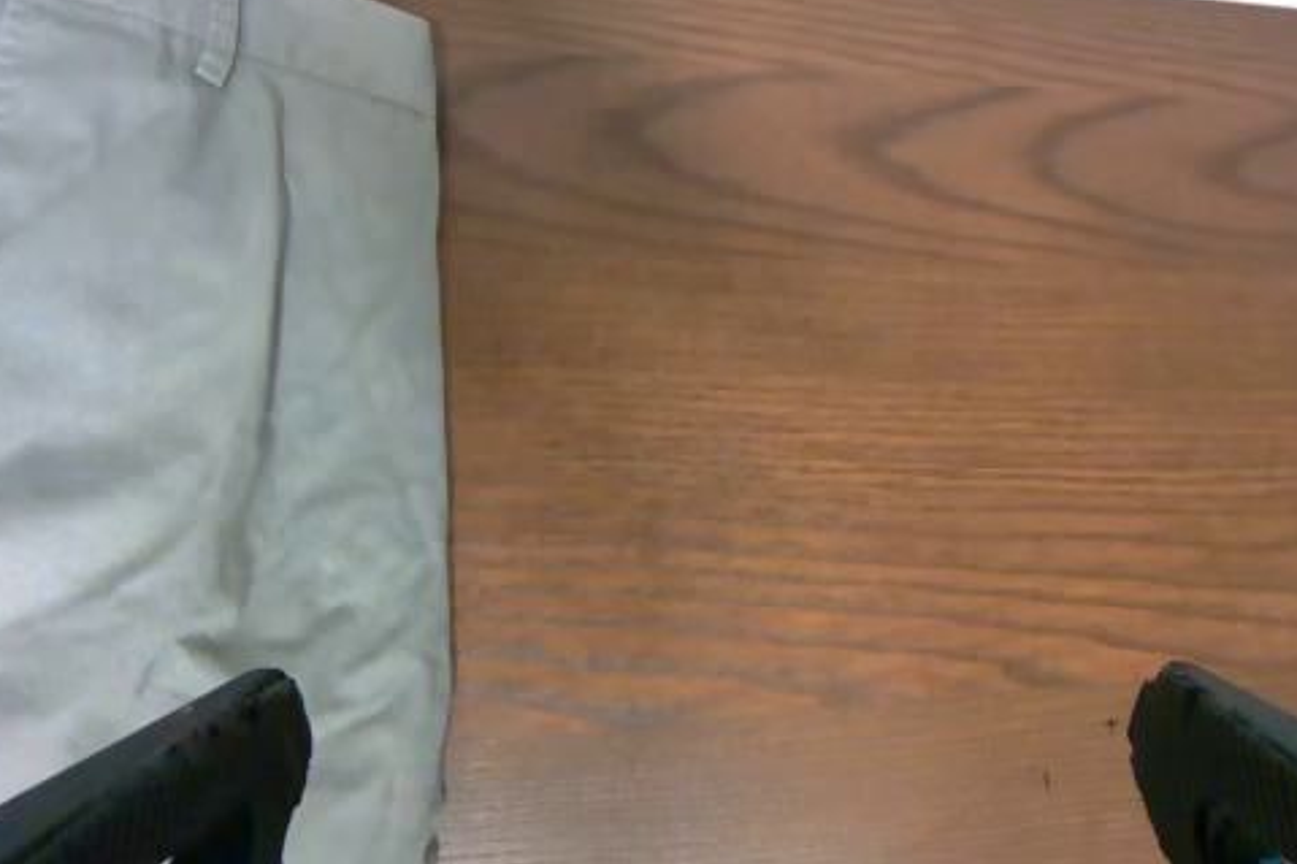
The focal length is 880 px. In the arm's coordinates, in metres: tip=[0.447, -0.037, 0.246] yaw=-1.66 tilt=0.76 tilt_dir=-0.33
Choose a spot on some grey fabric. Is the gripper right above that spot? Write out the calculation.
Grey fabric: pixel (150, 440)
Where the gripper would land: (576, 669)
Offset right in the image ≈ -0.144 m
Offset up in the image ≈ 0.070 m
Image right, in the arm's axes = (cos(yaw), sin(yaw)) = (cos(-1.66), sin(-1.66)) = (-0.089, -0.996)
Image up, in the arm's axes = (-sin(yaw), cos(yaw)) = (0.996, -0.089)
Move = offset right × image right + offset up × image up = -0.144 × (-0.089, -0.996) + 0.070 × (0.996, -0.089) = (0.083, 0.137) m
New position = tip + move = (0.447, -0.037) + (0.083, 0.137) = (0.530, 0.100) m
Length of the move = √(0.083² + 0.137²) = 0.160 m
Lined up (within 0.02 m)? 0.160 ≥ 0.02, so no
